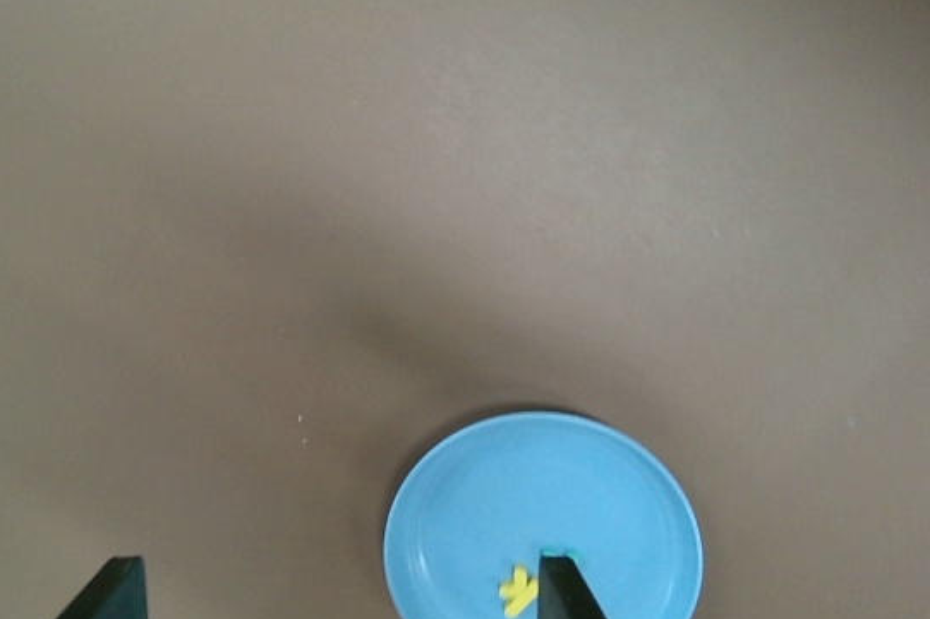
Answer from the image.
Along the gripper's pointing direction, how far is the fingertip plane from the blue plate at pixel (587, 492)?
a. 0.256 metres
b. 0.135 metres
a.
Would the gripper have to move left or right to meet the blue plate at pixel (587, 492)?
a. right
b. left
a.
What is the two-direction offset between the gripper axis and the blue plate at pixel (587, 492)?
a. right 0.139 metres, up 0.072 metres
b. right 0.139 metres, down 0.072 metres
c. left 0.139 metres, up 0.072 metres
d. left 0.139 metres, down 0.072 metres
b.
